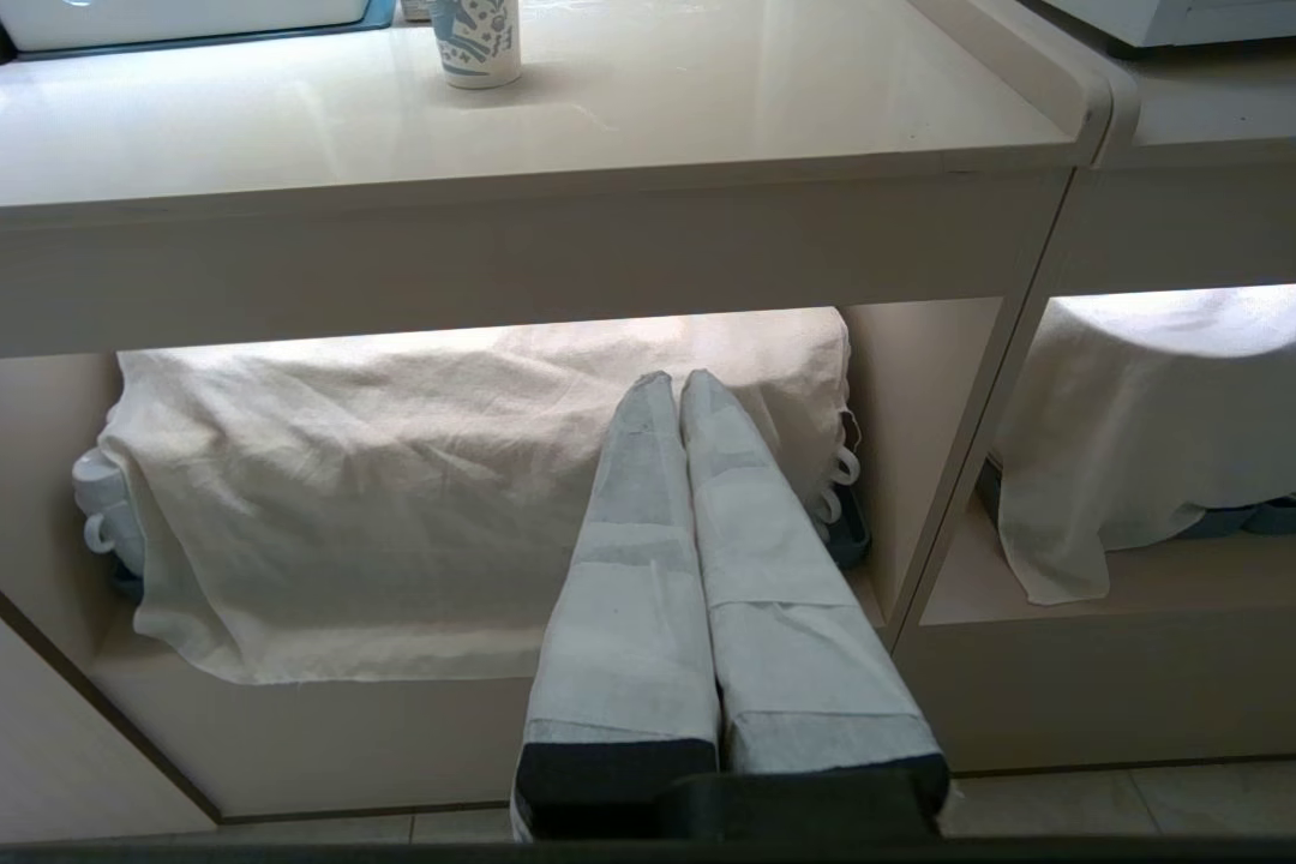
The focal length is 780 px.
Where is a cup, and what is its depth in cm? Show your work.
Location: (490, 67)
Edges: (438, 44), (519, 44)
Span in the image = 519 − 438 = 81 px
Physical span ≈ 5.3 cm
Distance = focal length × physical span / span in the image = 780 × 5.3 / 81 = 51.0 cm
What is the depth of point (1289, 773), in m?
1.034
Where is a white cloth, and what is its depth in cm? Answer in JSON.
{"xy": [1193, 403], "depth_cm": 71.4}
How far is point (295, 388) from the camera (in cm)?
77.1
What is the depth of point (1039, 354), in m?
0.762
